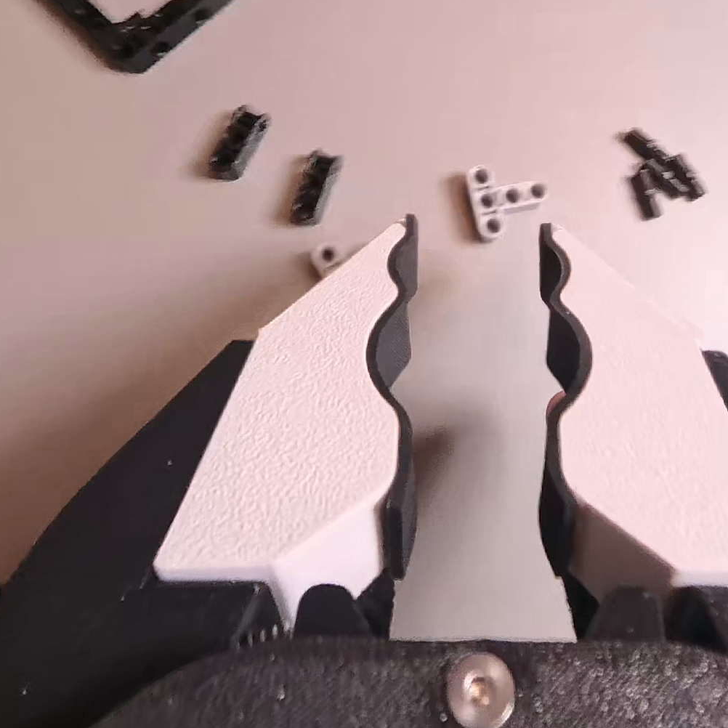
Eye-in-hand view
> distance from camera to point <604, 43> (inches)?
6.8
> Give the depth of point <165, 583> relative to the camera. Measure in inches.
2.8
> Camera-to-point <37, 357> range (inches)?
7.6
> Estimate depth: point <179, 16>. Measure in inches.
7.2
> Estimate depth: point <248, 211>. Measure in inches.
7.3
